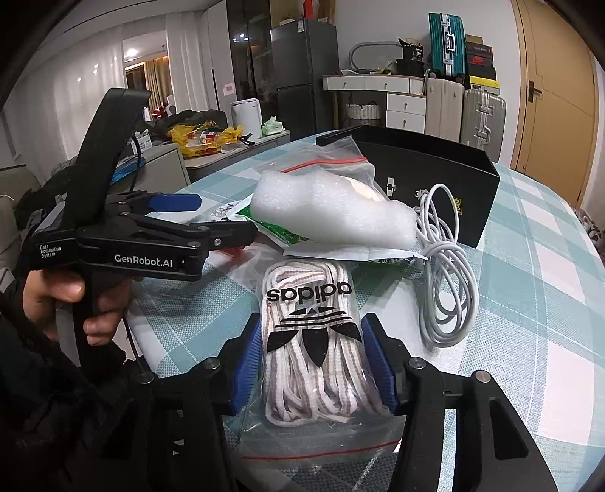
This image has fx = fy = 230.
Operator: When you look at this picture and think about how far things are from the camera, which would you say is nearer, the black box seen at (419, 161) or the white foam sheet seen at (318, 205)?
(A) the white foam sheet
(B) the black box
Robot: A
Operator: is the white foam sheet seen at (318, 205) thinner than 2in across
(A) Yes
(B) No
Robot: A
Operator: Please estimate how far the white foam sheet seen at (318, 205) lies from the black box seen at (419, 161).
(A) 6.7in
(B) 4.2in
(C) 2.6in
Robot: B
